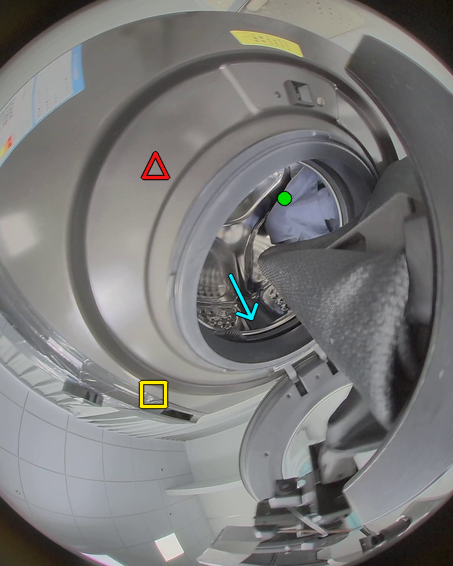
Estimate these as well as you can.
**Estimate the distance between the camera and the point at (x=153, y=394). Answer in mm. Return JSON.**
{"estimate_mm": 175}

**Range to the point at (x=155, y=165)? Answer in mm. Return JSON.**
{"estimate_mm": 70}

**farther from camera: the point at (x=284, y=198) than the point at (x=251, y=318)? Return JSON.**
{"estimate": false}

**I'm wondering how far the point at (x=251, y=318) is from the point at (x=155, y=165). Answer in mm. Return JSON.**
{"estimate_mm": 434}

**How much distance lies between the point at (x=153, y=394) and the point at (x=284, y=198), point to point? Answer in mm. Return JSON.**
{"estimate_mm": 426}

